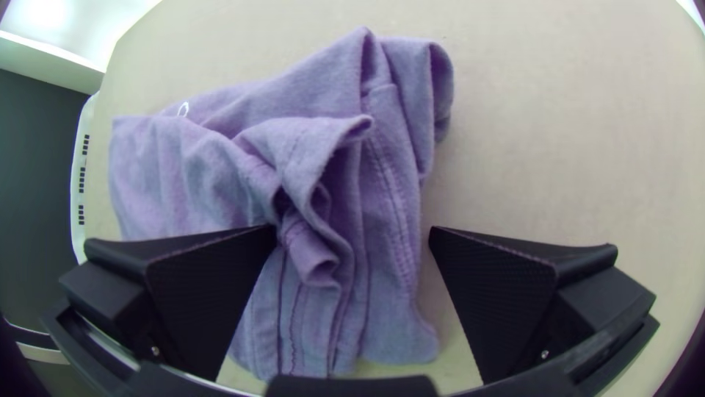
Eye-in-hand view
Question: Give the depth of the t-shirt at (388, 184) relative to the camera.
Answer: 0.083 m

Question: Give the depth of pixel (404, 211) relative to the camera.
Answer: 0.083 m

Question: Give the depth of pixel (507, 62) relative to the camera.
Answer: 0.111 m

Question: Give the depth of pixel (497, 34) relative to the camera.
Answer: 0.114 m

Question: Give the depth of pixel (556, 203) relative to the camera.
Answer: 0.098 m

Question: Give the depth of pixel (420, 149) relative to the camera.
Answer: 0.086 m

